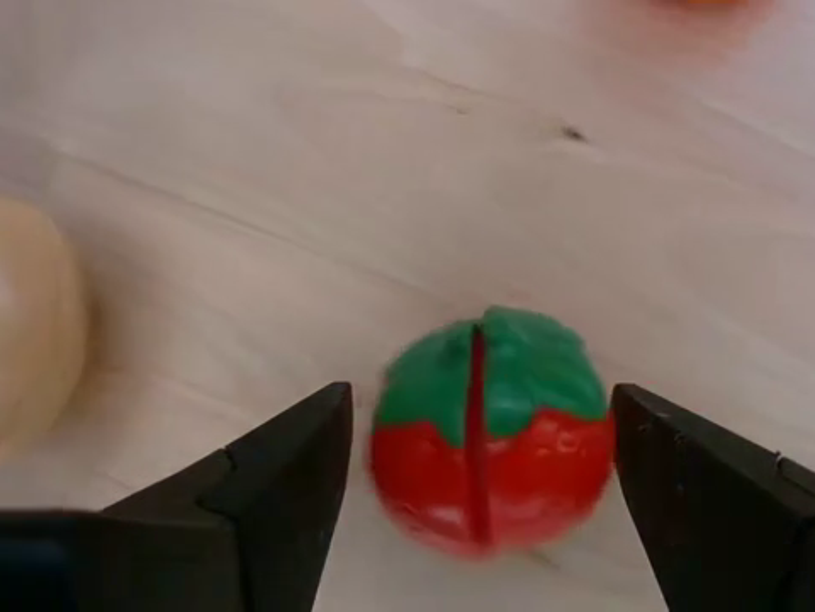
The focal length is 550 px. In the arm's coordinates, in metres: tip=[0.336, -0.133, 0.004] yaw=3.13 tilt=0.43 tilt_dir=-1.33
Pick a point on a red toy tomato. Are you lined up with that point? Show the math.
Red toy tomato: at (491, 451)
Spot straight below the gripper: (485, 407)
Error right in the image ≈ 0.001 m
Error up in the image ≈ -0.005 m
Image right, in the arm's axes = (cos(yaw), sin(yaw)) = (cos(3.13), sin(3.13)) = (-1.000, 0.012)
Image up, in the arm's axes = (-sin(yaw), cos(yaw)) = (-0.012, -1.000)
Move = error right × image right + error up × image up = 0.001 × (-1.000, 0.012) + (-0.005) × (-0.012, -1.000) = (-0.001, 0.005) m
Goal = tip + move = (0.336, -0.133) + (-0.001, 0.005) = (0.335, -0.128) m
Distance to move = √((-0.001)² + 0.005²) = 0.005 m
Lined up (within 0.02 m)? 0.005 < 0.02, so yes
